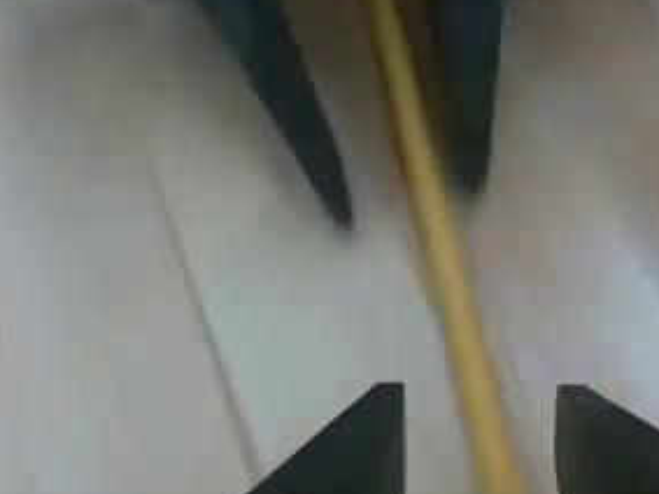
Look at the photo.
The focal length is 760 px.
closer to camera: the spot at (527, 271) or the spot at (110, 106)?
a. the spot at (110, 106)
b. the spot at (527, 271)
b

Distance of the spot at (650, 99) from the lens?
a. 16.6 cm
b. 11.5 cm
a

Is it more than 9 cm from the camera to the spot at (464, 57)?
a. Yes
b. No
a

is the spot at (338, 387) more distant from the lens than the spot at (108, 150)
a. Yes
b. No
b

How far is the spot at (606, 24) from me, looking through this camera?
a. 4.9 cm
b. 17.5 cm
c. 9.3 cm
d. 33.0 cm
b

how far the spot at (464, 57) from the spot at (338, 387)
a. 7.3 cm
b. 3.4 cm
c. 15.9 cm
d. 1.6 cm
a

